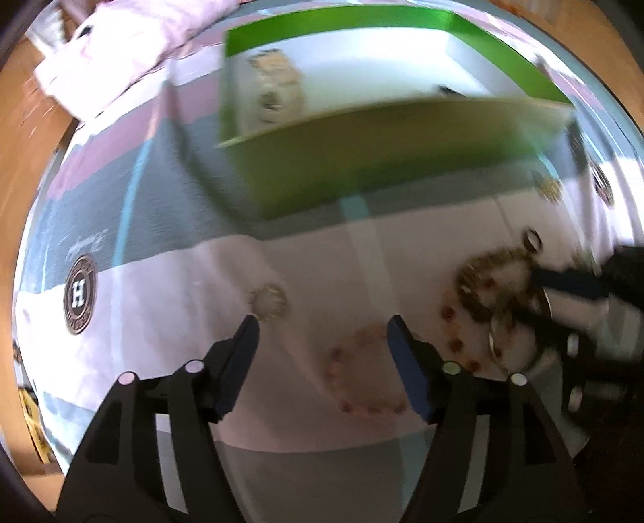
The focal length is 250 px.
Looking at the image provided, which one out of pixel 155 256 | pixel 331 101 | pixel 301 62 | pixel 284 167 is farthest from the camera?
pixel 301 62

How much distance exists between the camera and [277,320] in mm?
134

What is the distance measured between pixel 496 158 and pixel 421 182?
0.243 feet

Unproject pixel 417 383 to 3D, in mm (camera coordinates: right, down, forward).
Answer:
(33, 44, 73)

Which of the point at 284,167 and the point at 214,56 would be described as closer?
the point at 284,167

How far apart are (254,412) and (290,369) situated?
0.036 metres

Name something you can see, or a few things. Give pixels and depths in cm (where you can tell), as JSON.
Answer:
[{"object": "pink bead bracelet", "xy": [362, 374]}, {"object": "small beaded ring", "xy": [268, 301]}, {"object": "cream watch", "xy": [276, 95], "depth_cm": 14.6}, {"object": "pink quilt", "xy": [133, 52]}, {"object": "green box", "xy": [387, 169], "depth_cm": 13.8}]

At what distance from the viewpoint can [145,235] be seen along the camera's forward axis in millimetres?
165

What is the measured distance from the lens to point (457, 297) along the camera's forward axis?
129 millimetres

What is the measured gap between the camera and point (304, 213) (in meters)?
0.156

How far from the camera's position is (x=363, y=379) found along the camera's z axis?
0.120 meters

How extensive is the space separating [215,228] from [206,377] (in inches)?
4.30

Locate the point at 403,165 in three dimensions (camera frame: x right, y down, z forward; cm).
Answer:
(4.9, -5.5, 13.6)

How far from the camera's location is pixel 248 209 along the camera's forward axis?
0.528ft

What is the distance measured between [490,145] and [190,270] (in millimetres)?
226

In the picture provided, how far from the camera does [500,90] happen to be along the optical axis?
173 mm

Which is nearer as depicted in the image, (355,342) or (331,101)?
(355,342)

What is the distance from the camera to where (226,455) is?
107mm
